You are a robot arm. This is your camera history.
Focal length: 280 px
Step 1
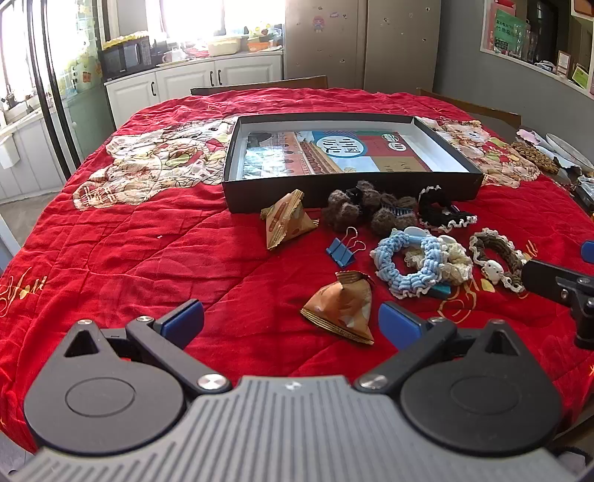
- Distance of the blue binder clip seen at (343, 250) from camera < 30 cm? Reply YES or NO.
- YES
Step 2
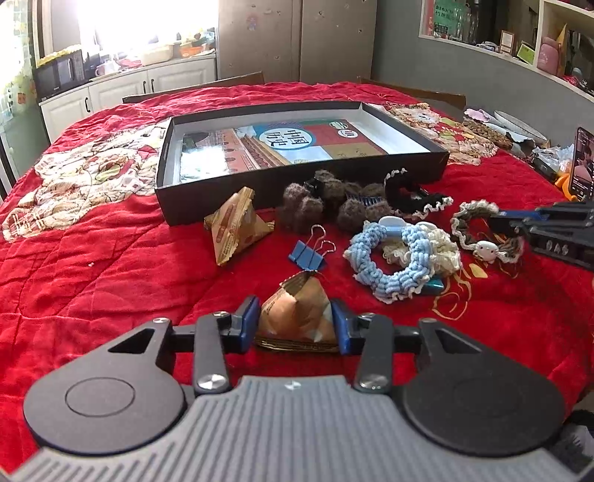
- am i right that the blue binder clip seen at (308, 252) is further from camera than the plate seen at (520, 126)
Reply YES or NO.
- NO
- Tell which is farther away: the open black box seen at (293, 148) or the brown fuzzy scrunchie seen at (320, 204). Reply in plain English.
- Between the open black box seen at (293, 148) and the brown fuzzy scrunchie seen at (320, 204), the one lying at greater depth is the open black box.
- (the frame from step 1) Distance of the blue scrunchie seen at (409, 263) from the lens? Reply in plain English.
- The camera sees the blue scrunchie seen at (409, 263) at a depth of 22.5 cm.
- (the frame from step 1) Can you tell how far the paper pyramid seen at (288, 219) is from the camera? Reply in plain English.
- The camera's distance to the paper pyramid seen at (288, 219) comes out to 24.2 cm.
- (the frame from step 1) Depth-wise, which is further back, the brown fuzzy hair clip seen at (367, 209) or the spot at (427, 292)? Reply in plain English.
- Of the pair the brown fuzzy hair clip seen at (367, 209) and the spot at (427, 292), the one farther out is the brown fuzzy hair clip seen at (367, 209).
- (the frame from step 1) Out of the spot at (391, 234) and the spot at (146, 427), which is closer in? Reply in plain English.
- Measured from the camera, the closer of the spot at (391, 234) and the spot at (146, 427) is the spot at (146, 427).
